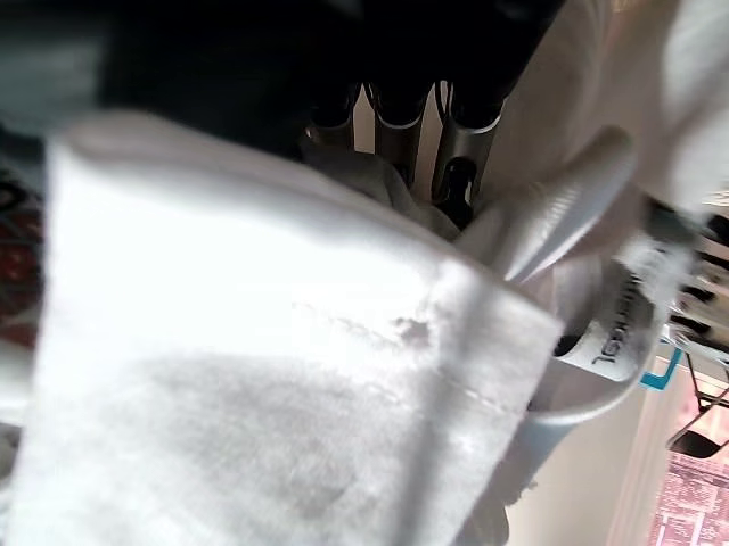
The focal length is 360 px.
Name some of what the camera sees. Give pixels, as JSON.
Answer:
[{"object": "white cloth", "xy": [251, 375]}]

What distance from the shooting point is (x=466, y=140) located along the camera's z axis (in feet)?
0.308

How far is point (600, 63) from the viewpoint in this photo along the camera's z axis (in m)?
0.135

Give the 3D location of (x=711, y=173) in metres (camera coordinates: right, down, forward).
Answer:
(0.128, -0.041, 0.125)

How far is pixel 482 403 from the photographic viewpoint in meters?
0.068

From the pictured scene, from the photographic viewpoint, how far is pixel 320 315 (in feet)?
0.203

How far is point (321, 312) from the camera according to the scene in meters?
0.062

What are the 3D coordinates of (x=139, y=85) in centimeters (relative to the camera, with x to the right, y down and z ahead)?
(-2.7, -2.7, 4.7)

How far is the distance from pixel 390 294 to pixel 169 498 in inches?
2.10

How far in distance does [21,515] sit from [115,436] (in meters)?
0.022

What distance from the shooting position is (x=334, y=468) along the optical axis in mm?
67

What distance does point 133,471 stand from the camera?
0.064 meters

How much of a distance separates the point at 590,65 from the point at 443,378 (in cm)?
13.7

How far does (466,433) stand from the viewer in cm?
6.9

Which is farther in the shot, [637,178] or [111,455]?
[637,178]

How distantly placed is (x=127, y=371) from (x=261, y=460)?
28mm

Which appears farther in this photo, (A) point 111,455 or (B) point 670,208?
(B) point 670,208
